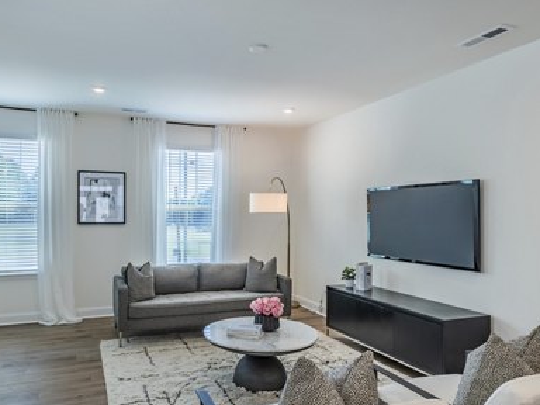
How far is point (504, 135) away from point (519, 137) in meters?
0.12

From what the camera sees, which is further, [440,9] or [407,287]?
[407,287]

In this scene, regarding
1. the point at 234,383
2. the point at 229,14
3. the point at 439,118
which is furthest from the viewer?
the point at 439,118

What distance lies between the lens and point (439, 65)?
12.5ft

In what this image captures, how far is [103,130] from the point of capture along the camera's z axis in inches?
211

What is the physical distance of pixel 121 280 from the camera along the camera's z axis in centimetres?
446

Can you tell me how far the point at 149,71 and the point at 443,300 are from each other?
139 inches

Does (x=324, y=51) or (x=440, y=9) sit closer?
(x=440, y=9)

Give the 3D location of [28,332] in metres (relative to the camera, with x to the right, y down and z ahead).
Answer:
(-2.92, 1.57, 4.47)

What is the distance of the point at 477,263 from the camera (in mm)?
3657

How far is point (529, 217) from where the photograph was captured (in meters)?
3.34

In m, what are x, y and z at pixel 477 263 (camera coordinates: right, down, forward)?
(1.77, 0.54, 3.66)

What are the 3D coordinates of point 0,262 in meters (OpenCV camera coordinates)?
(-3.45, 0.76, 4.75)

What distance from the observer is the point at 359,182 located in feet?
16.9

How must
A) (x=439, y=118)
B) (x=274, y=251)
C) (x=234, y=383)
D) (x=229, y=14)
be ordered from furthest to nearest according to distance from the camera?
(x=274, y=251) > (x=439, y=118) > (x=234, y=383) > (x=229, y=14)

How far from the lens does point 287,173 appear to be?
260 inches

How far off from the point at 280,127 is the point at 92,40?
3.71m

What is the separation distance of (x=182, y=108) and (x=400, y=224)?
2935mm

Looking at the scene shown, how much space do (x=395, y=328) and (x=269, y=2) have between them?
2.92 metres

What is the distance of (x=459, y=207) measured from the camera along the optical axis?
381 centimetres

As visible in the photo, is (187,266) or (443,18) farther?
(187,266)

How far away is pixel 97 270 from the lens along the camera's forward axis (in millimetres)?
5276

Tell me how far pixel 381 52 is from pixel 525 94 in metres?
1.14
